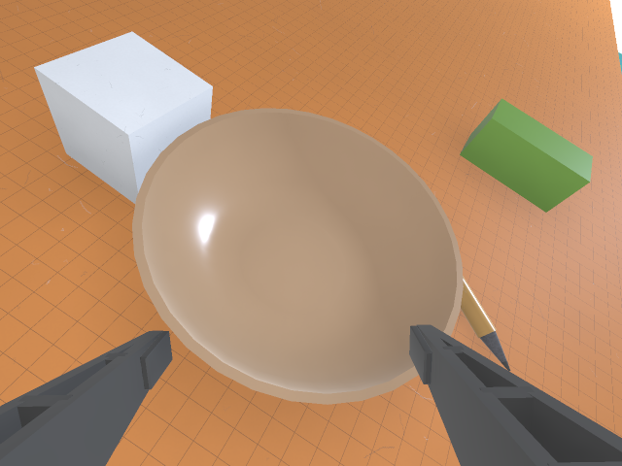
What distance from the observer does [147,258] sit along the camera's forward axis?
0.385 feet

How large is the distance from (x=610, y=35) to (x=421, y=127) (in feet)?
1.783

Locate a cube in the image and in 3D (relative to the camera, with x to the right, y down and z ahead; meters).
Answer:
[121,107], at (-0.073, -0.048, 0.137)

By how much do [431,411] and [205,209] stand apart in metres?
0.135

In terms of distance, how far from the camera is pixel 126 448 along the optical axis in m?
0.120

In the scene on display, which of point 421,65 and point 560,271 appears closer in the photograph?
point 560,271

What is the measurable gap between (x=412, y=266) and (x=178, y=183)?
0.113m

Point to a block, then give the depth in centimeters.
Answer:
(528, 156), 24.3 centimeters

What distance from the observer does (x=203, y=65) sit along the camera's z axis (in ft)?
0.775

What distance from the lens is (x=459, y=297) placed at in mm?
145

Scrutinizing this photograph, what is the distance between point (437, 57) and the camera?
344mm

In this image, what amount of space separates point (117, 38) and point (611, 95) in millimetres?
527

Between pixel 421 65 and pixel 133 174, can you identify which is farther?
pixel 421 65

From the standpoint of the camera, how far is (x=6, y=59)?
0.191 m

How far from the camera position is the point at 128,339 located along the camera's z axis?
13.7cm

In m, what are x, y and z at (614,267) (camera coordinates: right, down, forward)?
(0.213, 0.024, 0.250)

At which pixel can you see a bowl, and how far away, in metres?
(295,254), 0.174 metres

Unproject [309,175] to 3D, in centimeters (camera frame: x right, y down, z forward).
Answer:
(-0.1, -3.1, 19.2)

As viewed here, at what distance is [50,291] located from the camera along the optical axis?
138mm
